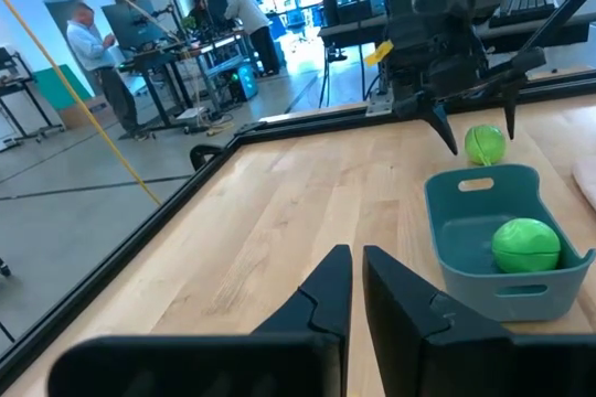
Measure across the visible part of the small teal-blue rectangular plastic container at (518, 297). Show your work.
Actual span ≈ 10.8 cm
Edge pixels: (437, 254), (565, 236)
Apparent span = √((565 - 437)² + (254 - 236)²) = 129 px
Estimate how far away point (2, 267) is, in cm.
223.5
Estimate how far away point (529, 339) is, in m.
0.04
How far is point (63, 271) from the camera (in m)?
2.12
